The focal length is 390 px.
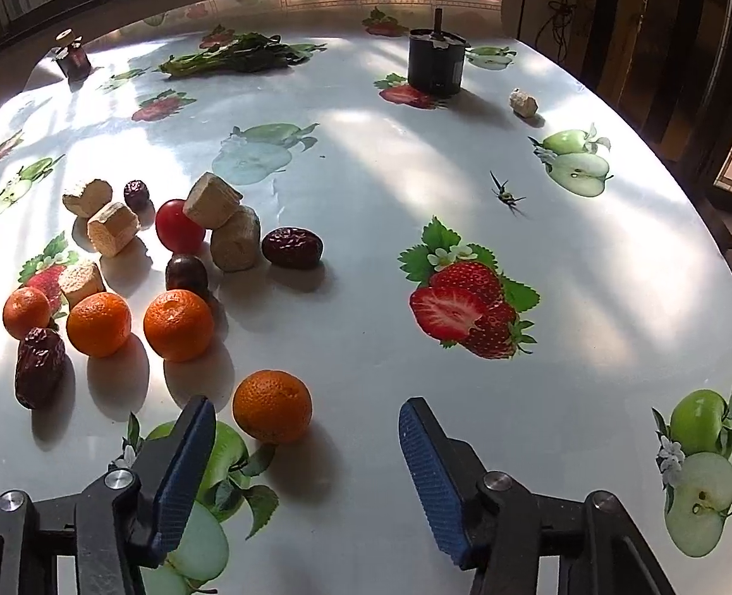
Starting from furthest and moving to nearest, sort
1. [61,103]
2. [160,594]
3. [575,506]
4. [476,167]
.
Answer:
1. [61,103]
2. [476,167]
3. [160,594]
4. [575,506]

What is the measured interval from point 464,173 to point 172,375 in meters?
0.231

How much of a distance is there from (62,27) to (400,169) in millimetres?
1525

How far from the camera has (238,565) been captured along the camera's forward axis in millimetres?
118

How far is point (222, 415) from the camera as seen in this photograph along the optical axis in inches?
6.13

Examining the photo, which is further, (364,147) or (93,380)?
(364,147)

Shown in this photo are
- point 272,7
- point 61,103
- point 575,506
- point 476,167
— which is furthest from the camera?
point 272,7

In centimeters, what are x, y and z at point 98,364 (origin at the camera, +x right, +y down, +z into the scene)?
(-13.7, 3.5, 16.3)

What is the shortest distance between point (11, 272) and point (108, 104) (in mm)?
286

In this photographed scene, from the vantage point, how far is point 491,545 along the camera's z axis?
0.061m

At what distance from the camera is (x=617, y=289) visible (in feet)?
0.687

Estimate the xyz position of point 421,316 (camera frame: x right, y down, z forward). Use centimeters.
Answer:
(2.8, 0.9, 19.1)

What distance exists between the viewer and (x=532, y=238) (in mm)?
231

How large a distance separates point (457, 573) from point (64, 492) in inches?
6.94

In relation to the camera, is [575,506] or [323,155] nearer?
[575,506]

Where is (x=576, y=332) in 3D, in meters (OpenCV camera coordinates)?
(0.116, 0.018, 0.190)

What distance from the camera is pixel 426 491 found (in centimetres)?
9.2

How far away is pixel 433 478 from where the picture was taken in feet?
0.288

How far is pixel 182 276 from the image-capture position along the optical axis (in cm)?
17.6

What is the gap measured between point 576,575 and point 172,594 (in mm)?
142

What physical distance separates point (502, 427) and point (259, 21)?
25.91 inches

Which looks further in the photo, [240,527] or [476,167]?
[476,167]

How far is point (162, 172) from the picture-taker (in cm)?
26.1
